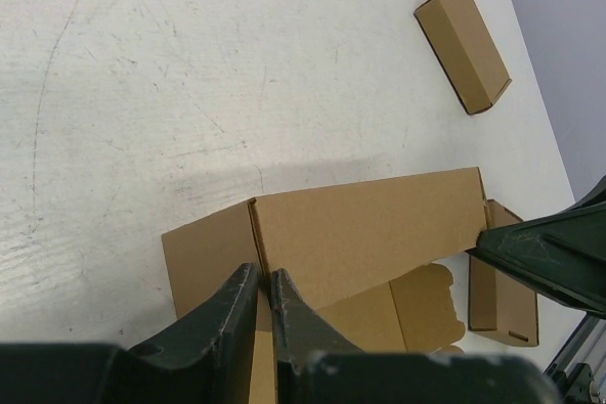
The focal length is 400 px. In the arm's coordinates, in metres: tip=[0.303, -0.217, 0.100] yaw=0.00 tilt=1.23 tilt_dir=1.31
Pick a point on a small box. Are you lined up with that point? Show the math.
Small box: pixel (502, 316)
Going straight down, the gripper lands at: (190, 290)
Offset right in the image ~ 0.304 m
Offset up in the image ~ -0.003 m
Image right, in the arm's axes = (cos(yaw), sin(yaw)) = (cos(0.00), sin(0.00)) = (1.000, 0.000)
Image up, in the arm's axes = (-sin(yaw), cos(yaw)) = (0.000, 1.000)
Move = offset right * image right + offset up * image up = 0.304 * (1.000, 0.000) + (-0.003) * (0.000, 1.000) = (0.304, -0.003) m
Target = tip + move = (0.303, -0.217) + (0.304, -0.003) = (0.607, -0.220) m
Length of the move = sqrt(0.304**2 + (-0.003)**2) = 0.304 m
Lined up (within 0.02 m)? 0.304 >= 0.02, so no
